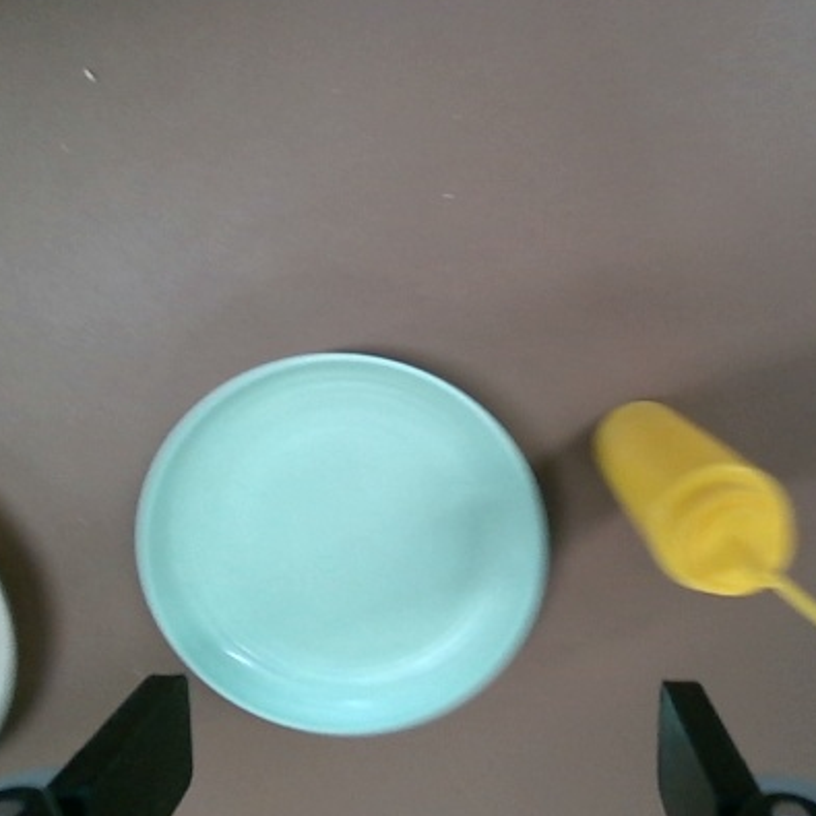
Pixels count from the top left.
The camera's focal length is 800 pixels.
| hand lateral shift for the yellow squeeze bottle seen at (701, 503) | right 8cm |
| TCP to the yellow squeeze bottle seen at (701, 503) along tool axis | 11cm |
